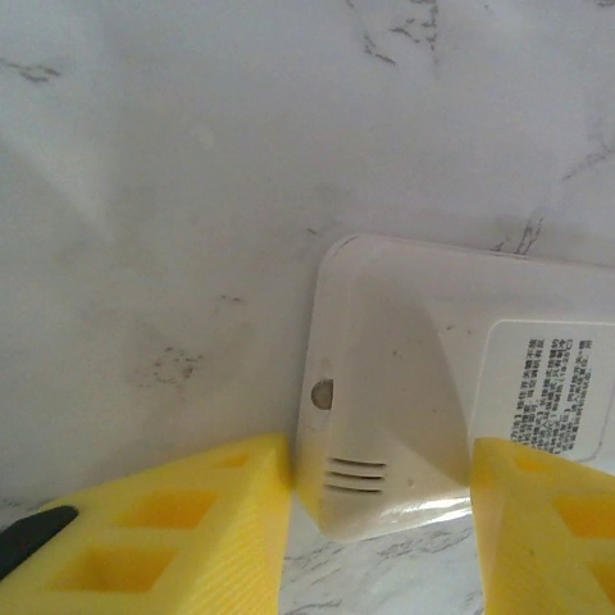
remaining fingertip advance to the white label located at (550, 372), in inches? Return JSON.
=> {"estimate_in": 0.5}
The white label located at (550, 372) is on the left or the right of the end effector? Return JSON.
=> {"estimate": "right"}
